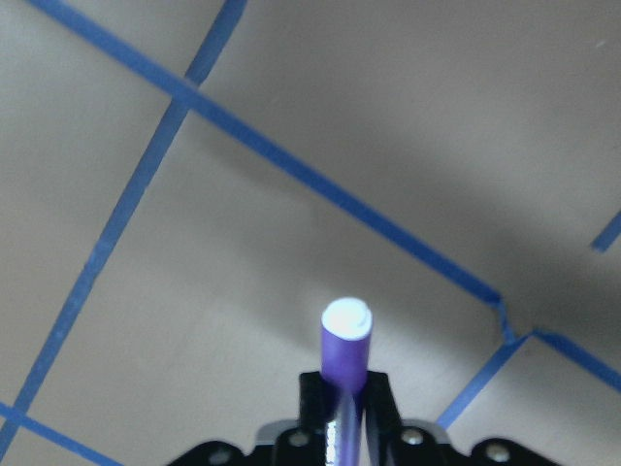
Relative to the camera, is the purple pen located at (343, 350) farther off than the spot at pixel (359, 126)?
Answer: no
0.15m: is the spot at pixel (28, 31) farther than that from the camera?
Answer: yes
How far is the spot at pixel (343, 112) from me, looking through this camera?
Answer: It's about 25.5cm away.
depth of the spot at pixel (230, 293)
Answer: Somewhere near 28.6cm.
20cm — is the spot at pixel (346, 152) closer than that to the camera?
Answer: no
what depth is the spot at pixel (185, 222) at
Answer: Depth: 27.3cm.
